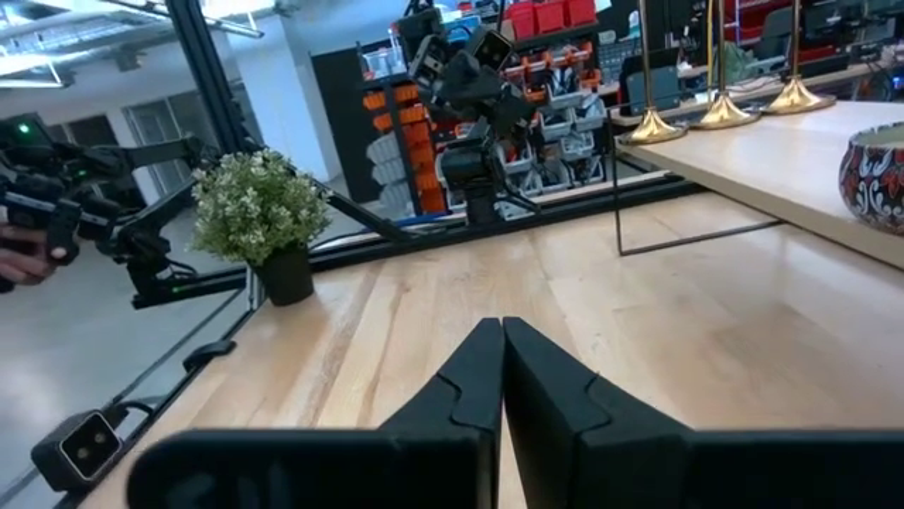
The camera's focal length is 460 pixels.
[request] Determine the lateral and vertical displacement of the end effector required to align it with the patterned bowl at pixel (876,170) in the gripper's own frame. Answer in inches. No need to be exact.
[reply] 6 to the right; 1 up
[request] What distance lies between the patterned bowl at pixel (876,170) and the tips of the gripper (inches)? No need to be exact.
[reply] 7
